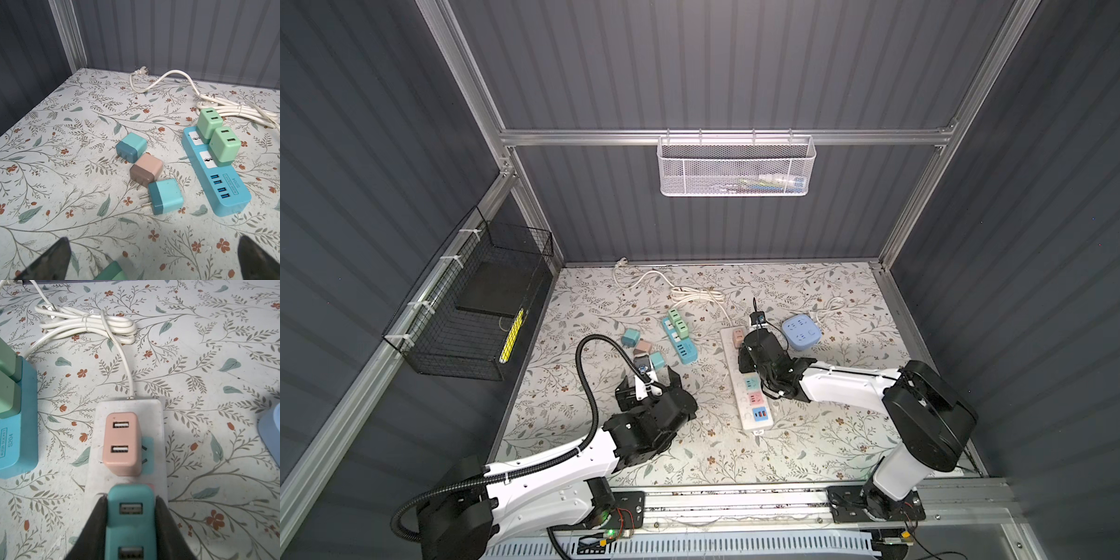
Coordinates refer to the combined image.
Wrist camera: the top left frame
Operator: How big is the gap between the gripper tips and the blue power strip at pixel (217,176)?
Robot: ~19.4 centimeters
